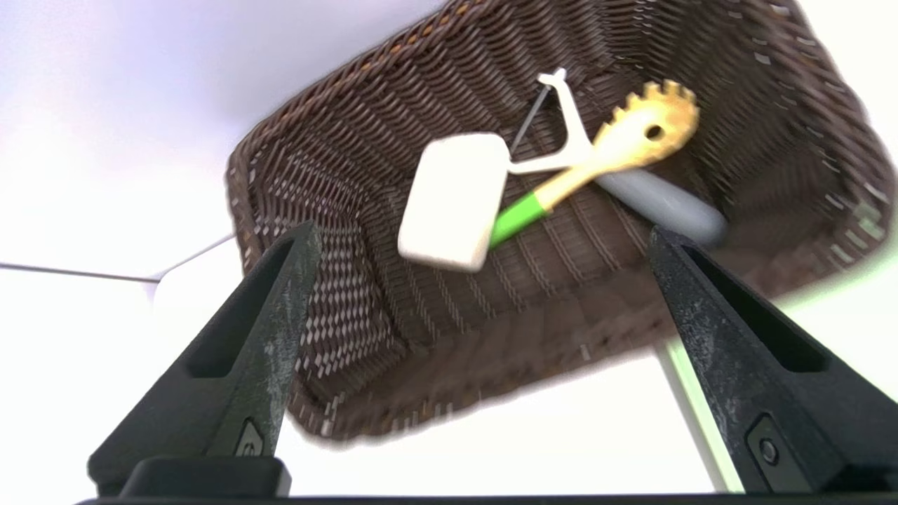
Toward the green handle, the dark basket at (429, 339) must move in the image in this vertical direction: up.
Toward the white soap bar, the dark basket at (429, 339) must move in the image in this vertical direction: up.
